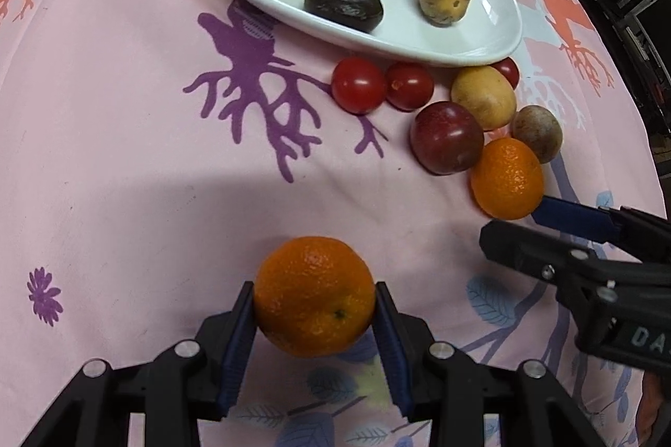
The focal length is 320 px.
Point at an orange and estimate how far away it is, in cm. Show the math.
Pixel: (314, 286)
Edges: (254, 296), (374, 296)
Size in pixels = 374 - 254 = 120 px
Actual size ≈ 4.1 cm
Distance = focal length × actual size / size in pixels = 320 × 4.1 / 120 = 10.9 cm
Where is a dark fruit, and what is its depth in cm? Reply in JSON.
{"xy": [346, 1], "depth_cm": 15.1}
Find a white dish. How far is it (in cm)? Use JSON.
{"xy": [489, 32], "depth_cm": 19.8}
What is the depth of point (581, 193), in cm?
20.1
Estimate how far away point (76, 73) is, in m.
0.143
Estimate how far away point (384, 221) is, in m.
0.160
